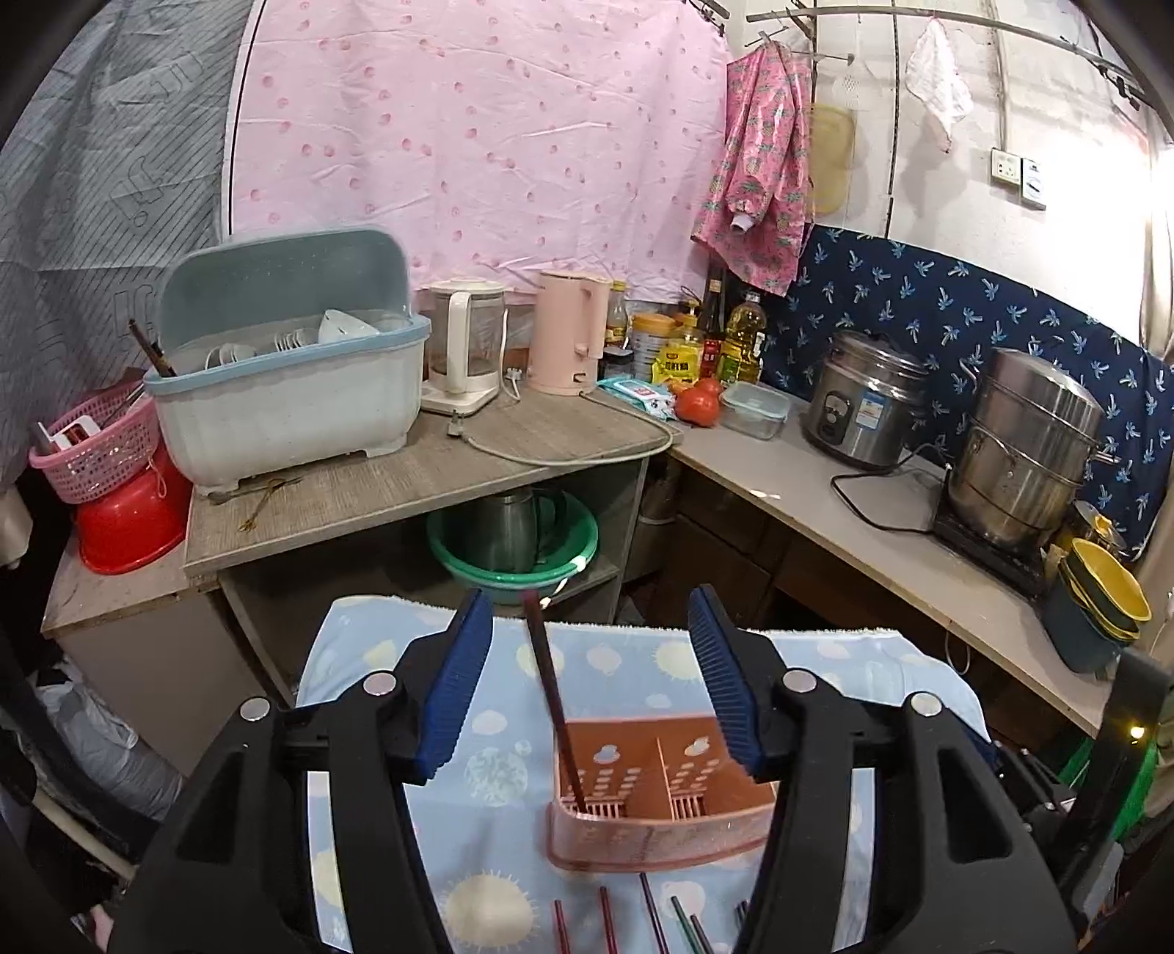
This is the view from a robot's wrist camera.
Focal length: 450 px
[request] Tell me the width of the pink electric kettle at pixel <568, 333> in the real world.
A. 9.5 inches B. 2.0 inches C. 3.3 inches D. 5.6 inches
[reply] D
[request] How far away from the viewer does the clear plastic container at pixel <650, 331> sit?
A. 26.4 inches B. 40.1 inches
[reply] B
